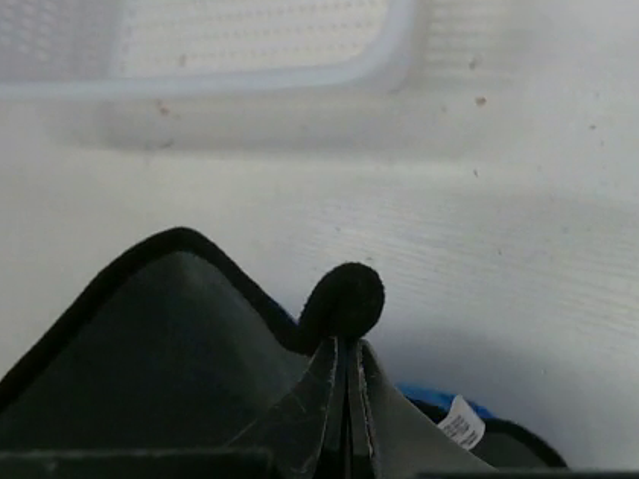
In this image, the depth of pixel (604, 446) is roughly 32.0 centimetres.
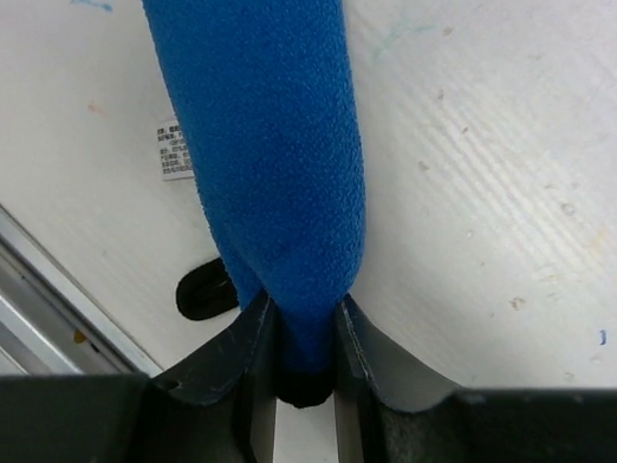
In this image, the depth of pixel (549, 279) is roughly 15.7 centimetres.
